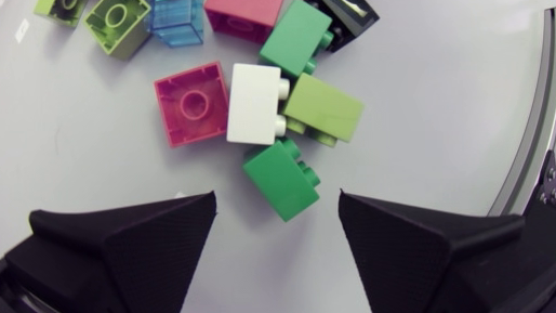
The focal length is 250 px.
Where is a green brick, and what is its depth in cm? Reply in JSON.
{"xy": [285, 179], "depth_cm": 10.1}
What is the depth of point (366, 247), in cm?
7.8
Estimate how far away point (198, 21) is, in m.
0.11
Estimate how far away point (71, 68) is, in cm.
11.2
